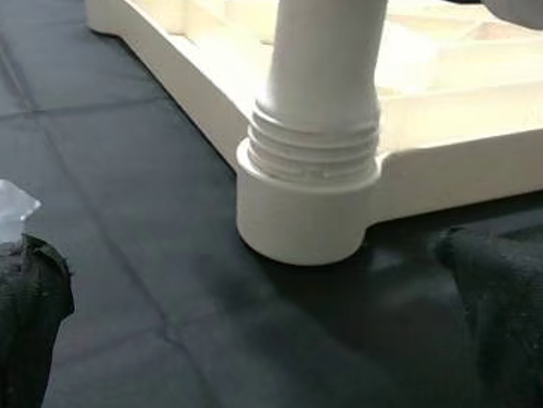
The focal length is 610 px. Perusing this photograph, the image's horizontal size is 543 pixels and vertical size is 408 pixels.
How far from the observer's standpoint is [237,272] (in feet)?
0.760

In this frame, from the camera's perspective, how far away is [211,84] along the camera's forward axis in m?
0.312

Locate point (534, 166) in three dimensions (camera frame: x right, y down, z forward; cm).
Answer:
(12.4, -1.8, 29.6)

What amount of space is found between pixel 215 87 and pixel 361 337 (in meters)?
0.159

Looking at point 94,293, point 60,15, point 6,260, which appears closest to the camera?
point 6,260

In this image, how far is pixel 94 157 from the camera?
299 mm

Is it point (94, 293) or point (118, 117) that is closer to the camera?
point (94, 293)

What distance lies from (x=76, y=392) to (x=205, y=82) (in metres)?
0.192

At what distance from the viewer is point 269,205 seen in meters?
0.228

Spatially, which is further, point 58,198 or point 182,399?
point 58,198

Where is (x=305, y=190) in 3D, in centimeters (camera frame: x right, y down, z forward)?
(1.1, -0.5, 21.9)

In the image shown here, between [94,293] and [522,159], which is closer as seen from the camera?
[94,293]

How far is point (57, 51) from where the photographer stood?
0.432 metres

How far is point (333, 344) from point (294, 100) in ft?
0.278

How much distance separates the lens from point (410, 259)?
247 millimetres

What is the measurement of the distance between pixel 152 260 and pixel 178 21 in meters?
0.311

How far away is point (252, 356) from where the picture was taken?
19.4cm

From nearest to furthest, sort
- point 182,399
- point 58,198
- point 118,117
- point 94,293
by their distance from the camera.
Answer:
point 182,399, point 94,293, point 58,198, point 118,117

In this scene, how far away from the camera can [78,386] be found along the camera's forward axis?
176 mm

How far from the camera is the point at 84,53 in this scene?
0.433m

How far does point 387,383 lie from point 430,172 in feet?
0.352

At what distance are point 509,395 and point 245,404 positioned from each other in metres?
0.108

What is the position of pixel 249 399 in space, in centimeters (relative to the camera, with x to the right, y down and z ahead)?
(-0.7, 5.9, 18.0)
